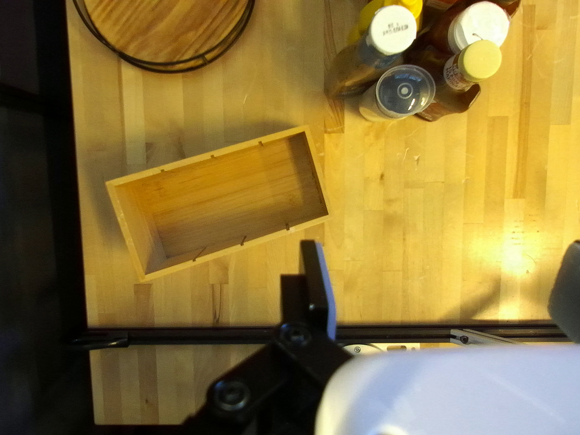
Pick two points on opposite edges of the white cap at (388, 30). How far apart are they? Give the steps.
Real span ≈ 4.2 cm
Endpoints: (368, 30), (416, 30)
Span in pixels = 416 - 368 = 48 px
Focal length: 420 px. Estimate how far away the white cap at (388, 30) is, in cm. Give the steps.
Distance from the camera = focal length * real span / span in pixels = 420 * 4.2 / 48 = 36.8 cm
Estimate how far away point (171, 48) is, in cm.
56.2
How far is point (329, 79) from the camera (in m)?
0.58
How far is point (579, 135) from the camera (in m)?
0.58
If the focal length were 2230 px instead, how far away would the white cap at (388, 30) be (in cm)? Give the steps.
Distance from the camera = focal length * real span / span in pixels = 2230 * 4.2 / 48 = 195.1 cm
